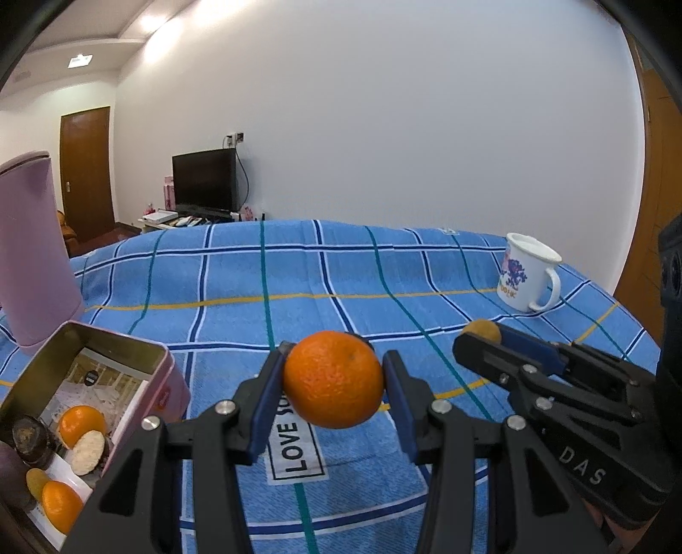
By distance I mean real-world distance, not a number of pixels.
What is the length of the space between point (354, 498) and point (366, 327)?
170mm

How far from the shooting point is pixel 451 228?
3.902ft

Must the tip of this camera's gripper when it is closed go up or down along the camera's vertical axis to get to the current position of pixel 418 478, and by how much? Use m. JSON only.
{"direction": "down", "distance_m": 0.081}

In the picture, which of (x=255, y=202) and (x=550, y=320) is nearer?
(x=550, y=320)

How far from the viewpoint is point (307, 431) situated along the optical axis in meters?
0.158

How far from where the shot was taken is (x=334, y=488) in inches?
4.84

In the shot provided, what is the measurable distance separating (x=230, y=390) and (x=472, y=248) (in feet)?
1.356

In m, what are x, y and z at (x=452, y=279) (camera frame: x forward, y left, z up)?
(0.371, -0.181, 0.018)

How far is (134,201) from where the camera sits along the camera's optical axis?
2456mm

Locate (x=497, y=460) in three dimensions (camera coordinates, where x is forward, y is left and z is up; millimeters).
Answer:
(56, -51, -53)

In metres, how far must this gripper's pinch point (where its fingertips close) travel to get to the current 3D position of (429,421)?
0.066

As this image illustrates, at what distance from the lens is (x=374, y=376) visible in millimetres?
103

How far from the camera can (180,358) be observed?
0.200 m

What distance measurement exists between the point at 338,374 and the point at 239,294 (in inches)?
8.82

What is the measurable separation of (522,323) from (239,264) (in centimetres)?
37.8

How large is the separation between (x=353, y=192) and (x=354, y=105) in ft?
1.640

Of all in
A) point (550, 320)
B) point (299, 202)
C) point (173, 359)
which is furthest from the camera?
point (299, 202)

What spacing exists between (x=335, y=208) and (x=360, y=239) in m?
1.139

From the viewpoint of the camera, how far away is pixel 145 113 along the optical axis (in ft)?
5.881

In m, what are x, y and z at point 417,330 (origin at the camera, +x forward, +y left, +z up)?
(0.266, -0.090, -0.041)

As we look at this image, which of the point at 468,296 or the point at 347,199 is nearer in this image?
the point at 468,296

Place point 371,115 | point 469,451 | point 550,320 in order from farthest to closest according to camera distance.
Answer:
point 371,115, point 550,320, point 469,451

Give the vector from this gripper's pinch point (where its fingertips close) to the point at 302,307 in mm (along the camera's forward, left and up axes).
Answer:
(156, 34, 17)

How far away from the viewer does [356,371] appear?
100 mm

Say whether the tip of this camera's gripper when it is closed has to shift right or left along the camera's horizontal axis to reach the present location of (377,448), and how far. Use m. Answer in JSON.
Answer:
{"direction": "right", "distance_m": 0.029}

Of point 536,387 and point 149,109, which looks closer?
point 536,387

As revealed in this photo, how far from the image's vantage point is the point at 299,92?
46.90 inches
